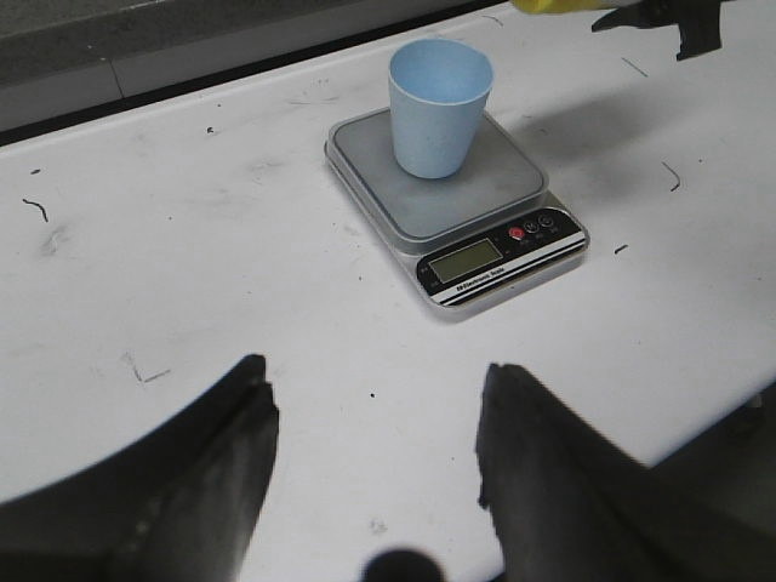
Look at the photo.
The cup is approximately 65 millimeters in width.
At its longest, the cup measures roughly 100 millimeters.
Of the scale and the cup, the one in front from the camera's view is the cup.
